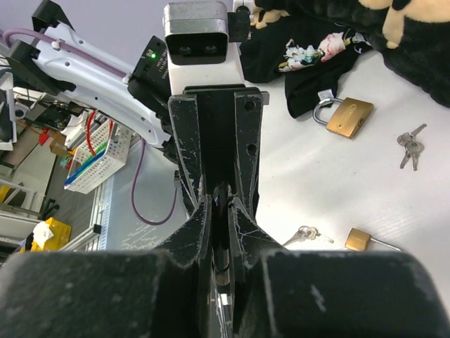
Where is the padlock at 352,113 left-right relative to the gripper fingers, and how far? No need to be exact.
right 22cm
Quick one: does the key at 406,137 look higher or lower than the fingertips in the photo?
higher
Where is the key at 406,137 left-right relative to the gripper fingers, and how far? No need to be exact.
right 27cm
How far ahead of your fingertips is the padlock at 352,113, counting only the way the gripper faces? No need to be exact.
28cm
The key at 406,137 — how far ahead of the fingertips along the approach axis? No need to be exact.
21cm
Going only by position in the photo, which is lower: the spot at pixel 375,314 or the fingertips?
the spot at pixel 375,314
